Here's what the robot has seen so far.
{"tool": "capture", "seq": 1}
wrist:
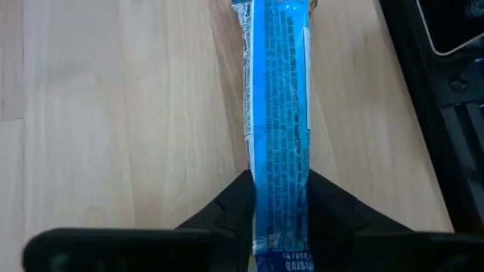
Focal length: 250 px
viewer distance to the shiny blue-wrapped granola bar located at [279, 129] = 9 centimetres.
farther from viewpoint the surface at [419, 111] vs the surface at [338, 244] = The surface at [419, 111].
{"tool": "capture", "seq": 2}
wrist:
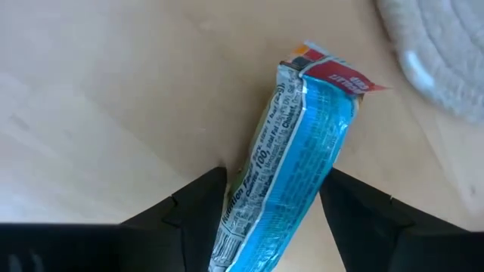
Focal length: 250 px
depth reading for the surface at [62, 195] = 10 centimetres.
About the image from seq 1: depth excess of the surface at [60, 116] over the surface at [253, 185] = 2 centimetres.
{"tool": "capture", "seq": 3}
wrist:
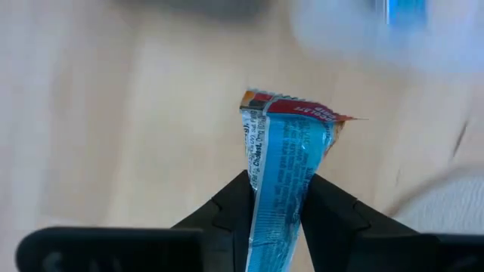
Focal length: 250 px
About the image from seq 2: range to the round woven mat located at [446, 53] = 9 centimetres.
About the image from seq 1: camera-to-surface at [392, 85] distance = 12 centimetres.
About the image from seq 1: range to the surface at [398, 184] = 11 centimetres.
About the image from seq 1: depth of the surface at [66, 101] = 11 centimetres.
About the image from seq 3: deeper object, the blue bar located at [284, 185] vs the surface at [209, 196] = The surface at [209, 196].
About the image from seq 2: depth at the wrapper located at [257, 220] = 9 centimetres.
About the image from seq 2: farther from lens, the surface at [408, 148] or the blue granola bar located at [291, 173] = The surface at [408, 148].
